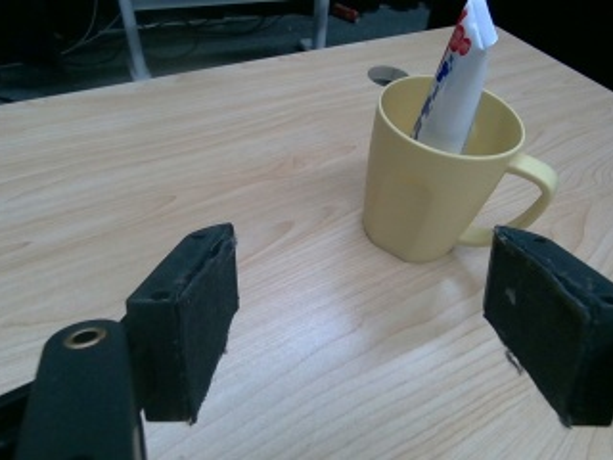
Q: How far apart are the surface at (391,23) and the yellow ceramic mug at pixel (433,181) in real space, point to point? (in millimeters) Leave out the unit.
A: 2290
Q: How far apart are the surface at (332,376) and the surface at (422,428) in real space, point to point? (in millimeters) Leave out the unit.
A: 55
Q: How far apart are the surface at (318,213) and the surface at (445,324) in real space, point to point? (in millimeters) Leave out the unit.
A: 122
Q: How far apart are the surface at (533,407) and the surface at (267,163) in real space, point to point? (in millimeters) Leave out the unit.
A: 257
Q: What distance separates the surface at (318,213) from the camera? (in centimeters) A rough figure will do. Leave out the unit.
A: 32
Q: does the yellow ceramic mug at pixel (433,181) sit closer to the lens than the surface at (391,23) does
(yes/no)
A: yes
